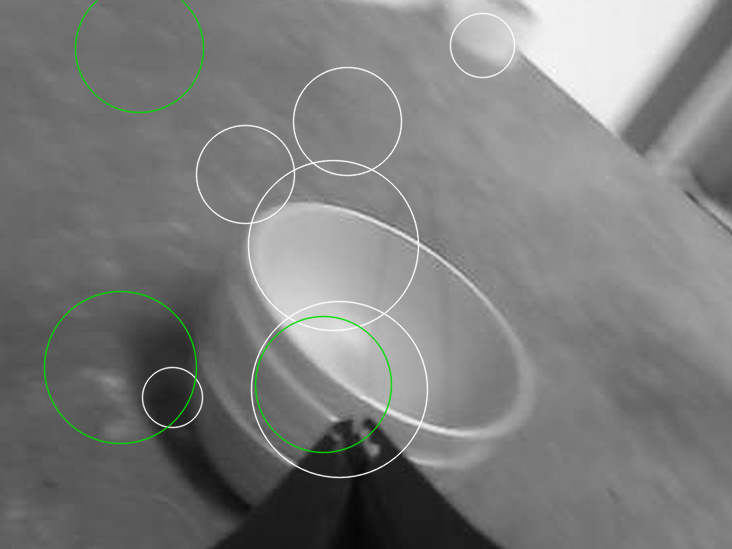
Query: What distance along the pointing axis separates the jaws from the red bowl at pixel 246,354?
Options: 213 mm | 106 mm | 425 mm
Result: 213 mm
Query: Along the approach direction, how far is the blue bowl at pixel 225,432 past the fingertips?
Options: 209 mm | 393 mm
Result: 209 mm
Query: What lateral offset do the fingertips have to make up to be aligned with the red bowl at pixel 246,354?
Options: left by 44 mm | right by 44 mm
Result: left by 44 mm
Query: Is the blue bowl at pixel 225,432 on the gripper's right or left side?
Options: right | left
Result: left
